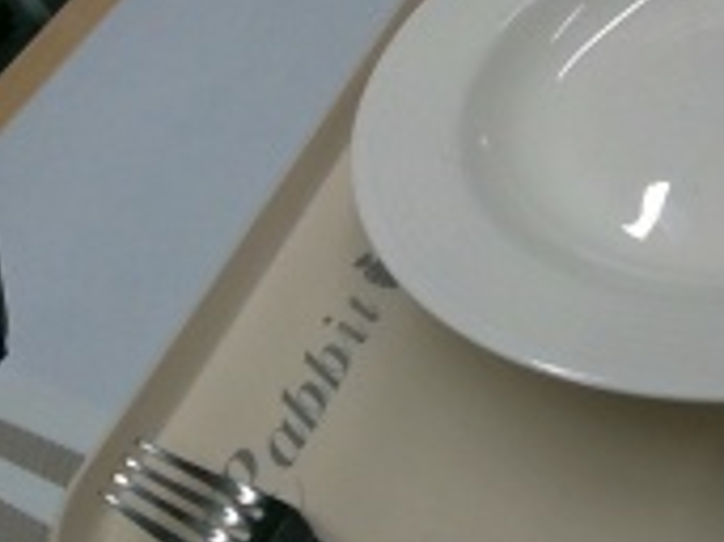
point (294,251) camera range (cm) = 30
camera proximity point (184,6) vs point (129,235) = point (129,235)
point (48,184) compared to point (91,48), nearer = point (48,184)
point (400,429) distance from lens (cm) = 24
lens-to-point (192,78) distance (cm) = 42
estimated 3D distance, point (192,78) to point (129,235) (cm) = 10
